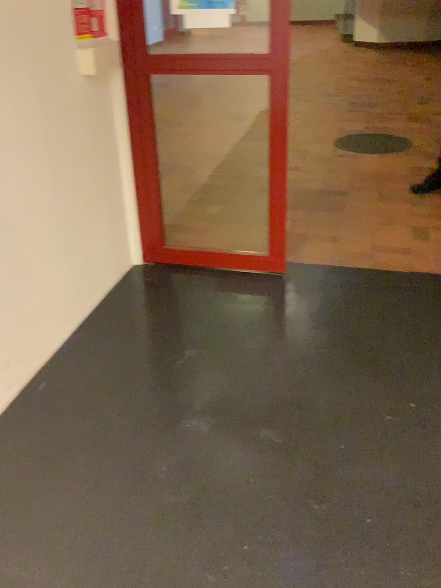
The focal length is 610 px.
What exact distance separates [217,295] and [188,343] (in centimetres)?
45

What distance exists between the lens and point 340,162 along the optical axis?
193 inches

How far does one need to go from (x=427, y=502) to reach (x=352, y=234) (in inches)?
79.6

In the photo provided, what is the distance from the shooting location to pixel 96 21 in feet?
8.47

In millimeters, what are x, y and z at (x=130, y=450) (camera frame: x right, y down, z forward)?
(-305, 533, 2109)

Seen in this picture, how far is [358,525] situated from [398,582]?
199mm

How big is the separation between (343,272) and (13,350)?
1.71 m

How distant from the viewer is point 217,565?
5.60 ft

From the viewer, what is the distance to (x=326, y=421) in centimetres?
221

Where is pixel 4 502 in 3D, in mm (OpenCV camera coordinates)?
(-669, 644, 1918)

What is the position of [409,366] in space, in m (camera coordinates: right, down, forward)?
(0.76, 0.29, 2.48)

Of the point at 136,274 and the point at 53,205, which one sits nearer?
the point at 53,205

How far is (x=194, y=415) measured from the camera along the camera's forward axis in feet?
7.42

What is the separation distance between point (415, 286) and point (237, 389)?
1206 millimetres

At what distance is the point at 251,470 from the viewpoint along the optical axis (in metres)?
2.01

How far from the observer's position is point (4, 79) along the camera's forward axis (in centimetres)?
211

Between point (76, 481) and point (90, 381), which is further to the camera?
point (90, 381)

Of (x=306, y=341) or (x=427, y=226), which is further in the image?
(x=427, y=226)

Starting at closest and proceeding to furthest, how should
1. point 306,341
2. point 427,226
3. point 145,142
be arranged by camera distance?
point 306,341, point 145,142, point 427,226

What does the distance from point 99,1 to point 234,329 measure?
1.54m

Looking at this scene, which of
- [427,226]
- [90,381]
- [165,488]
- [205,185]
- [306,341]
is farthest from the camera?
[205,185]

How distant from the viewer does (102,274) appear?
3062mm

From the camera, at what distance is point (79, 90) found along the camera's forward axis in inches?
102
